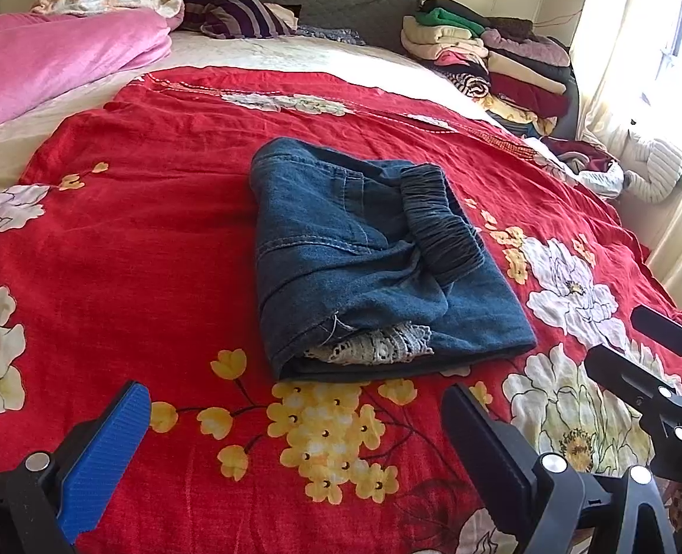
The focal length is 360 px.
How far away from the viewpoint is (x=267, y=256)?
187mm

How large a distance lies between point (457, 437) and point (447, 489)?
3.94 inches

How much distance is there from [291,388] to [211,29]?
1525 mm

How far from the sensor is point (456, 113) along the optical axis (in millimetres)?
703

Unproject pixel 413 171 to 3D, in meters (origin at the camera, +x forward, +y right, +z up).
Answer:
(0.255, 0.054, 0.077)

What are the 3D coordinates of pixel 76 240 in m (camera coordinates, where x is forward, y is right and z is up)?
(0.200, -0.180, 0.027)

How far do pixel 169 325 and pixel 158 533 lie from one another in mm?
113

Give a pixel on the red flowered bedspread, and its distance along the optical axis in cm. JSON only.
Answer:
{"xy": [134, 251], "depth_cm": 21.2}

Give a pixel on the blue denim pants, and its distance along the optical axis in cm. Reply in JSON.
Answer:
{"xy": [376, 257], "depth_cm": 18.9}

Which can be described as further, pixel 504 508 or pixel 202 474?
pixel 202 474

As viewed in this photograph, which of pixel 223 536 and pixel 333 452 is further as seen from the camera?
pixel 333 452

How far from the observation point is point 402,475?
168 millimetres

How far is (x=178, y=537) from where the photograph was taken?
115mm

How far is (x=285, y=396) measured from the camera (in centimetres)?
17.8

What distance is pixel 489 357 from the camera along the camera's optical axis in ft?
0.730

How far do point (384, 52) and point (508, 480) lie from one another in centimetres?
192.3

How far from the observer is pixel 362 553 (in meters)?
0.138

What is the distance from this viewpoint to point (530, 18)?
1886 mm

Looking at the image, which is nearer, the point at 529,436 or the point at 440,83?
the point at 529,436
